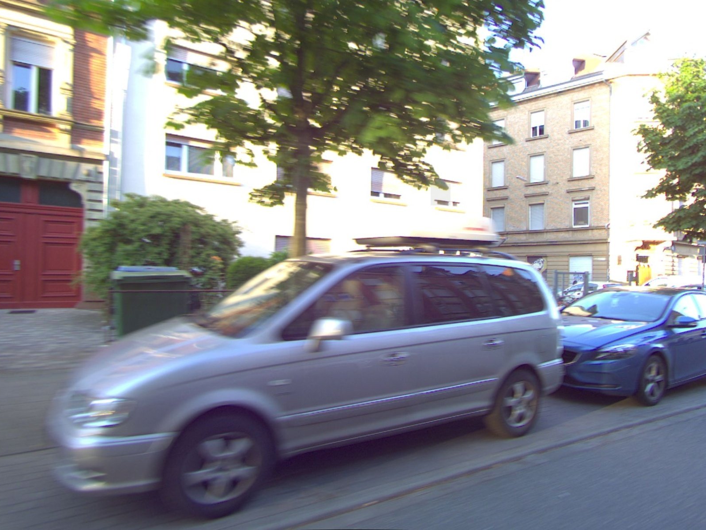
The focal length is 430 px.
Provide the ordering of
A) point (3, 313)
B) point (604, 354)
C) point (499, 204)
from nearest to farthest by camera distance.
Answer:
point (604, 354) → point (3, 313) → point (499, 204)

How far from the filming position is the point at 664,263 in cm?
2944

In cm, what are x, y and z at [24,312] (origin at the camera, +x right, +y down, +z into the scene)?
(-822, 115, 1098)

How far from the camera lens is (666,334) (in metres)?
5.61

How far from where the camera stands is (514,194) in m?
34.1

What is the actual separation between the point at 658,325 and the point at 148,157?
1357cm

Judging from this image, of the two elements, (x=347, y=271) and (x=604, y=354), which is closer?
(x=347, y=271)

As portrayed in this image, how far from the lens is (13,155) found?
11828 millimetres

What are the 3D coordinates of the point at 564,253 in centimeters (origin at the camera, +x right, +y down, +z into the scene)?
(1553, -82, 3177)

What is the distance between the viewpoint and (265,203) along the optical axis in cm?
770

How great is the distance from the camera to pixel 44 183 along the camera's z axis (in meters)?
14.1

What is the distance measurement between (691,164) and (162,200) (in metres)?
14.9

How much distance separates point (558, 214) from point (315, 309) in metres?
33.0

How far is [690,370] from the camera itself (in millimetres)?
5946

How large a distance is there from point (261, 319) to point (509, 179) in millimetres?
34796

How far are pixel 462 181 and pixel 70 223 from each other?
1549cm

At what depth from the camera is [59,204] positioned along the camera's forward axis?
41.5 feet

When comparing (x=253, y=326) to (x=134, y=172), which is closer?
(x=253, y=326)

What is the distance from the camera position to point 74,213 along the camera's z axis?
12.8 metres

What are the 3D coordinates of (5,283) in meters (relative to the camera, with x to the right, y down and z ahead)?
(-9.54, 0.49, 12.03)

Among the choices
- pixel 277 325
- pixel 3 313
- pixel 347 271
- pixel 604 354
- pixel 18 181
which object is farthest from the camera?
pixel 18 181

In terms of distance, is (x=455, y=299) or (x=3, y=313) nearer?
(x=455, y=299)

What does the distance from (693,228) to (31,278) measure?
2049 cm
